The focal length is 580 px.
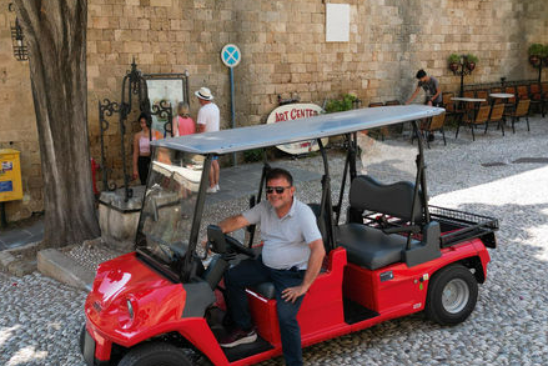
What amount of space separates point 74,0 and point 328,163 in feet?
13.7

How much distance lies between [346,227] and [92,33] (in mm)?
6602

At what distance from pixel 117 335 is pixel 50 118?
13.7ft

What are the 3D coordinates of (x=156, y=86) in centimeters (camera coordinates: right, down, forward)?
(-207, -171, 1026)

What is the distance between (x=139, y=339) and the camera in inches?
135

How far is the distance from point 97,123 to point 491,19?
1096 centimetres

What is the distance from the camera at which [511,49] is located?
15902 mm

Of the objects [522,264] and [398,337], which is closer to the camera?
[398,337]

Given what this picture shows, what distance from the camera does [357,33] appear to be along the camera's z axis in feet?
42.3

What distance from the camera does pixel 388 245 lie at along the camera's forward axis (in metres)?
4.42

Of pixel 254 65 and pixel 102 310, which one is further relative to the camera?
pixel 254 65

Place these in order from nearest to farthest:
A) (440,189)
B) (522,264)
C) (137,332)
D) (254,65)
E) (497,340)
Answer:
(137,332)
(497,340)
(522,264)
(440,189)
(254,65)

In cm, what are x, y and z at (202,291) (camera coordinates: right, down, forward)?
(-43, 66, 362)

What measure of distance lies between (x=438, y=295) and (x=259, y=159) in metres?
7.80

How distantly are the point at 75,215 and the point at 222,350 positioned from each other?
4079 millimetres

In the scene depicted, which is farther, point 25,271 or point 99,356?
point 25,271

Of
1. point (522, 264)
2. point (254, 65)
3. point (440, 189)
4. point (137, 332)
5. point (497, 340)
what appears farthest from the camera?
point (254, 65)

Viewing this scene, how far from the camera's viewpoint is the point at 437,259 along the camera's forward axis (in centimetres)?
447

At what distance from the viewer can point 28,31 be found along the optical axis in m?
6.63

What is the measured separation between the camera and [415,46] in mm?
13957

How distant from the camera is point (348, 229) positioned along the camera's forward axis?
480 centimetres

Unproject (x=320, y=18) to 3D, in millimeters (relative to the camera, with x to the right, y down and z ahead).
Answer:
(1007, -3575, 12294)

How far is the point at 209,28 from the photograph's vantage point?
10.8 m
